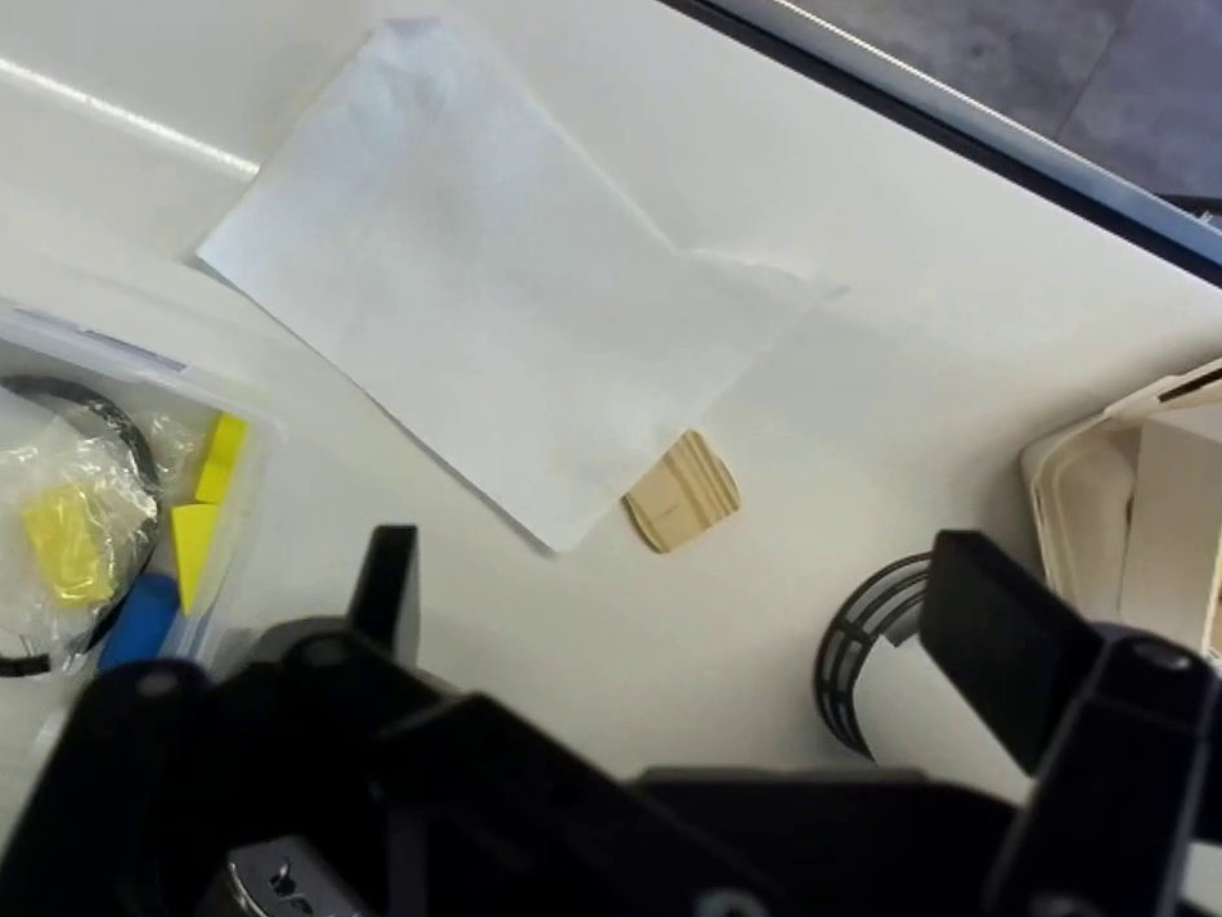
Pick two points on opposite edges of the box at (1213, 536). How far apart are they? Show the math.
True size ≈ 12.3 cm
Edges: (1213, 404), (1213, 626)
Size in pixels = 626 − 404 = 222 px
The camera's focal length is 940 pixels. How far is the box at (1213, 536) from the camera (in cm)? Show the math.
Depth = focal length × true size / size in pixels = 940 × 12.3 / 222 = 52.1 cm
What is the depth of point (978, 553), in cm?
14.4
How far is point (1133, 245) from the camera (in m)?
0.611
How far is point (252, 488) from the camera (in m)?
0.541
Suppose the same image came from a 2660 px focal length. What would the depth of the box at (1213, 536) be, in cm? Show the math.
Depth = focal length × true size / size in pixels = 2660 × 12.3 / 222 = 147.4 cm
